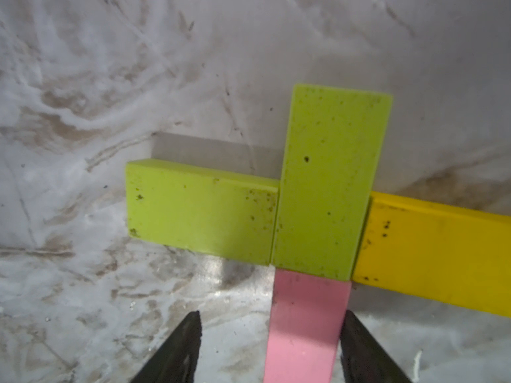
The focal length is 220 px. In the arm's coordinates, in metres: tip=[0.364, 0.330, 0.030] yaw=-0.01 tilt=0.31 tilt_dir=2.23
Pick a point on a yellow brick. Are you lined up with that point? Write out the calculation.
Yellow brick: at (456, 254)
Where the gripper would land: (272, 323)
Error right in the image ≈ 0.061 m
Error up in the image ≈ 0.038 m
Image right, in the arm's axes = (cos(yaw), sin(yaw)) = (cos(-0.01), sin(-0.01)) = (1.000, -0.010)
Image up, in the arm's axes = (-sin(yaw), cos(yaw)) = (0.010, 1.000)
Move = error right × image right + error up × image up = 0.061 × (1.000, -0.010) + 0.038 × (0.010, 1.000) = (0.061, 0.037) m
New position = tip + move = (0.364, 0.330) + (0.061, 0.037) = (0.425, 0.367) m
Distance to move = √(0.061² + 0.037²) = 0.071 m
Lined up (within 0.02 m)? 0.071 ≥ 0.02, so no
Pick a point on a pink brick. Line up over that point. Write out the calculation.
Pink brick: at (304, 330)
Where the gripper would land: (272, 323)
Error right in the image ≈ 0.014 m
Error up in the image ≈ 0.003 m
Image right, in the arm's axes = (cos(yaw), sin(yaw)) = (cos(-0.01), sin(-0.01)) = (1.000, -0.010)
Image up, in the arm's axes = (-sin(yaw), cos(yaw)) = (0.010, 1.000)
Move = error right × image right + error up × image up = 0.014 × (1.000, -0.010) + 0.003 × (0.010, 1.000) = (0.014, 0.003) m
New position = tip + move = (0.364, 0.330) + (0.014, 0.003) = (0.378, 0.333) m
Distance to move = √(0.014² + 0.003²) = 0.014 m
Already lined up (within 0.02 m)? 0.014 < 0.02, so yes
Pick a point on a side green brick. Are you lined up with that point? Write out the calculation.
Side green brick: at (201, 212)
Where the gripper would land: (272, 323)
Error right in the image ≈ -0.025 m
Error up in the image ≈ 0.046 m
Image right, in the arm's axes = (cos(yaw), sin(yaw)) = (cos(-0.01), sin(-0.01)) = (1.000, -0.010)
Image up, in the arm's axes = (-sin(yaw), cos(yaw)) = (0.010, 1.000)
Move = error right × image right + error up × image up = -0.025 × (1.000, -0.010) + 0.046 × (0.010, 1.000) = (-0.025, 0.046) m
New position = tip + move = (0.364, 0.330) + (-0.025, 0.046) = (0.339, 0.376) m
Distance to move = √((-0.025)² + 0.046²) = 0.052 m
Lined up (within 0.02 m)? 0.052 ≥ 0.02, so no
